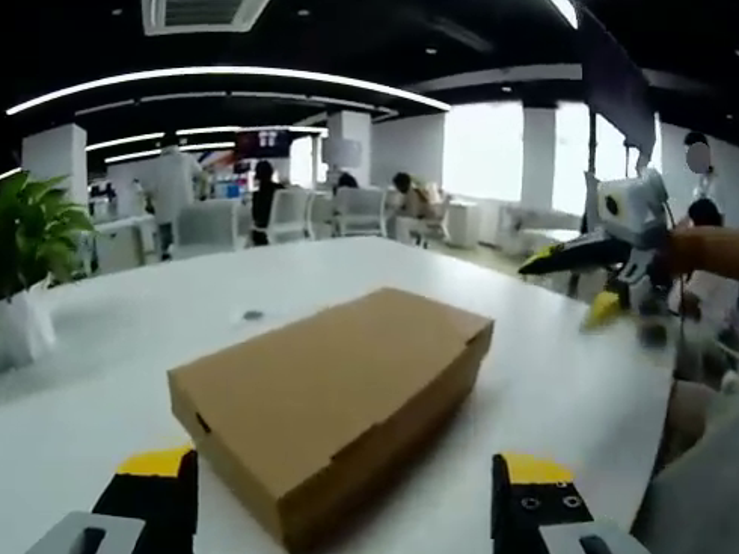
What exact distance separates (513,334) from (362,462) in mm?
421

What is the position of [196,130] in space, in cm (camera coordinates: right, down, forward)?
(-330.4, -298.5, 515.4)

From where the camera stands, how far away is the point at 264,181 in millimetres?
2581

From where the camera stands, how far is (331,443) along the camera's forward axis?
0.549 ft

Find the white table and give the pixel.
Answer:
(27, 455)

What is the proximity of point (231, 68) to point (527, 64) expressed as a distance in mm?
3528

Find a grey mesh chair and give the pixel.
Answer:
(721, 500)

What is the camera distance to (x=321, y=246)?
1.114m

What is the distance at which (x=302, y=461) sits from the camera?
0.151m

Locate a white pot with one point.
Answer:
[26,329]

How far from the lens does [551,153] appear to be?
3717mm

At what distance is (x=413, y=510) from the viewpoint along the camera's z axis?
0.202m

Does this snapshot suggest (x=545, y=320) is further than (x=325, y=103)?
No

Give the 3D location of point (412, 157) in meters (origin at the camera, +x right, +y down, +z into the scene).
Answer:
(0.804, -2.184, 5.536)

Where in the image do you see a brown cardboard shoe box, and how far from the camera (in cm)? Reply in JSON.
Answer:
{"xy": [329, 402], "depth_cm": 20.4}

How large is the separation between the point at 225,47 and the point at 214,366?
4.124 m

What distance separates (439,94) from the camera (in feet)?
15.780

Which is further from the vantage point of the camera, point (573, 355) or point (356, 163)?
point (356, 163)

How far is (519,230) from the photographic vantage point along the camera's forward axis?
13.873 ft

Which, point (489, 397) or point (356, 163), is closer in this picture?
point (489, 397)

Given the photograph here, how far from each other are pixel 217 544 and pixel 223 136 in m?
6.809
